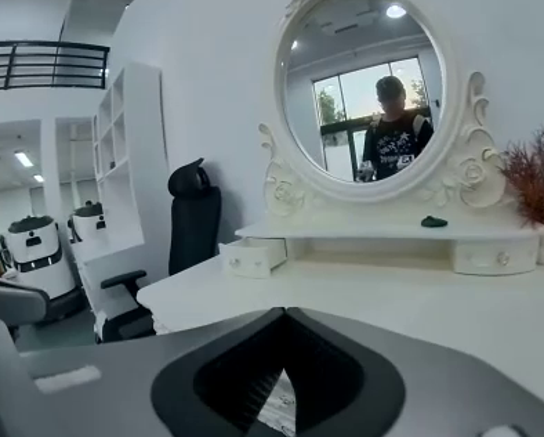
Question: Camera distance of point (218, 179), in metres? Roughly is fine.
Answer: Point (218, 179) sits about 0.97 m away.

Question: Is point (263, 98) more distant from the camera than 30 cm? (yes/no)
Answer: Yes.

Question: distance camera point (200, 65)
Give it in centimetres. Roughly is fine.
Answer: That's 90 cm.

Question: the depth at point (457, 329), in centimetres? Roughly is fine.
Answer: I'd estimate 20 cm.

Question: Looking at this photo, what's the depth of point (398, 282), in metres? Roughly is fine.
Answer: Roughly 0.35 m.

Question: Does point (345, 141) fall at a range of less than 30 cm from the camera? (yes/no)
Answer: No.

